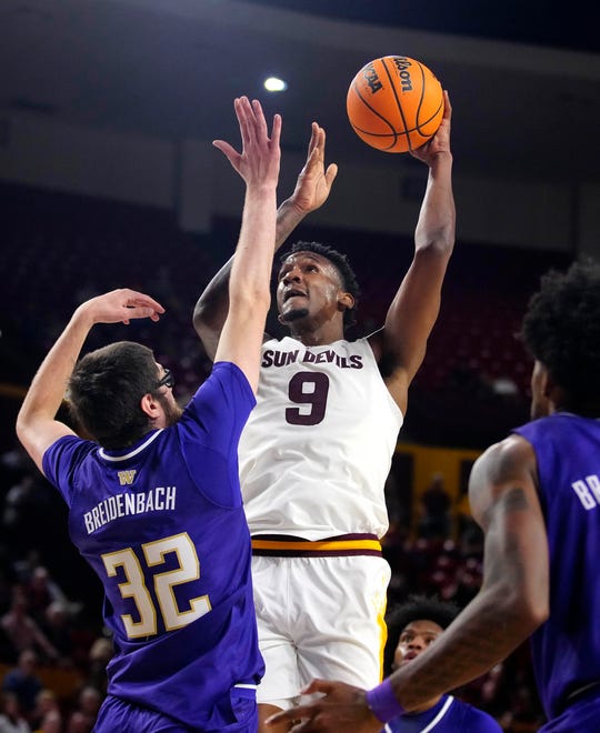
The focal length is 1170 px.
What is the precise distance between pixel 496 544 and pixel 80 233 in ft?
57.4

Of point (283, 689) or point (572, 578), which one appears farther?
point (283, 689)

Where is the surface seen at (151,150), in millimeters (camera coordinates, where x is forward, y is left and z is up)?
(21125, 2676, 3898)

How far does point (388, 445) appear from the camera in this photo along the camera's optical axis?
15.0ft

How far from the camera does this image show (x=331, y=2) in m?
15.9

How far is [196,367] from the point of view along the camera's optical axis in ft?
51.3

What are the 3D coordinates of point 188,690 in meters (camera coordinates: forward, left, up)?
(3.33, 0.32, -0.92)

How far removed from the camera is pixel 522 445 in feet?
8.87

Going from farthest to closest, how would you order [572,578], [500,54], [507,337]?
[507,337] → [500,54] → [572,578]

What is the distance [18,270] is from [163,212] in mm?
3900

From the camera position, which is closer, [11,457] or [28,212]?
[11,457]

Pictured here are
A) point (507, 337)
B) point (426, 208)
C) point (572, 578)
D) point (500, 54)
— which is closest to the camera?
point (572, 578)

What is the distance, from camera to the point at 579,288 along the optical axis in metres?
2.87

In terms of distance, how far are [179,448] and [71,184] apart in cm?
1808

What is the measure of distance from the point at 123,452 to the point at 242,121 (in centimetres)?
116

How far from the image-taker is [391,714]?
2713mm

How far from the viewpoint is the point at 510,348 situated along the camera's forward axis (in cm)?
1900

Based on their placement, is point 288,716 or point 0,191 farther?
point 0,191

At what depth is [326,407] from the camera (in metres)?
4.51

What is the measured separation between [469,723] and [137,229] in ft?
53.3

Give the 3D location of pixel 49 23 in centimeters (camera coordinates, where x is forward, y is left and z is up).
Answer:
(1578, 338, 462)

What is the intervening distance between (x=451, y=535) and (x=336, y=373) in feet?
32.6

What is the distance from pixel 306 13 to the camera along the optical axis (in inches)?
621
